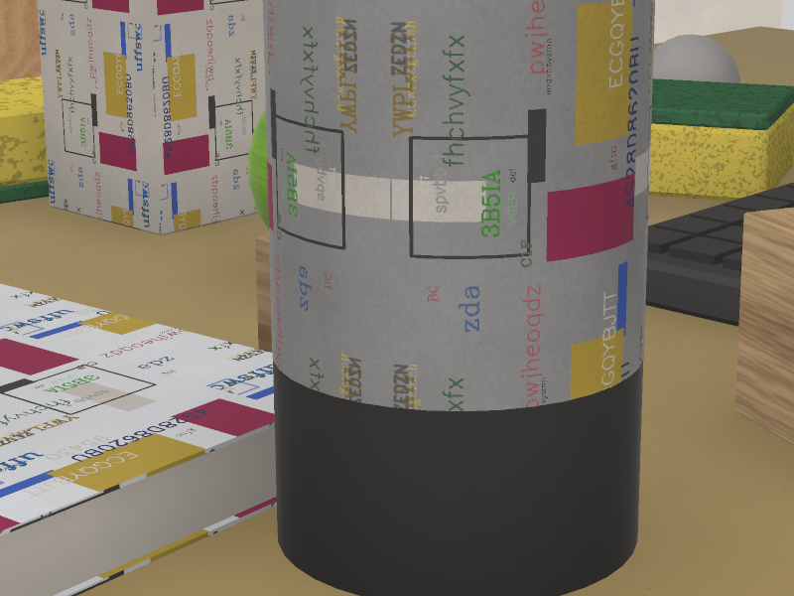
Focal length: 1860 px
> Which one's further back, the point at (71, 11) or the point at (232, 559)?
Probably the point at (71, 11).
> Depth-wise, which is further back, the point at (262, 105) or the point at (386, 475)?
The point at (262, 105), by depth.
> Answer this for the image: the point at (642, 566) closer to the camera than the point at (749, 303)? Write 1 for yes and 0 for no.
1
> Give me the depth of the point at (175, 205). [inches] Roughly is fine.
Roughly 25 in from the viewpoint.
